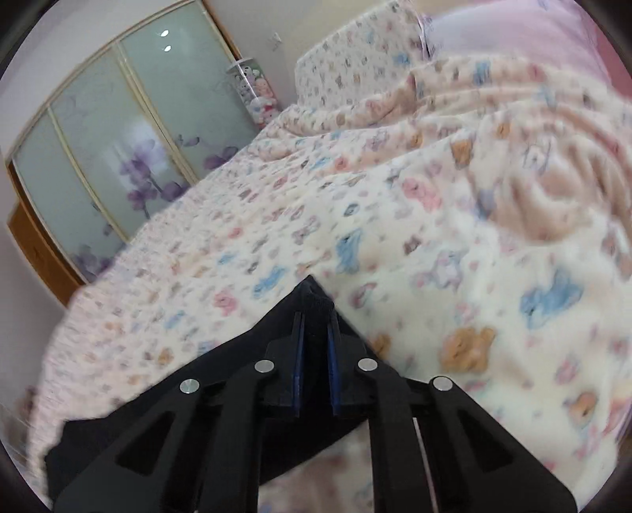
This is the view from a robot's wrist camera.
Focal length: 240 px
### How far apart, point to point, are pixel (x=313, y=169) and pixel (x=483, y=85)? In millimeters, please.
332 millimeters.

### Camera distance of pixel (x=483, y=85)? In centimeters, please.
21.0 centimeters.

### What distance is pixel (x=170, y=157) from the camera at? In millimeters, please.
1689 millimeters.

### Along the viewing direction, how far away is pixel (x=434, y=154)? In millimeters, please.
231 millimeters.

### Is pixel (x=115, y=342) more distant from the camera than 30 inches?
No.

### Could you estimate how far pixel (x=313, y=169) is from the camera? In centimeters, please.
43.5 centimeters.

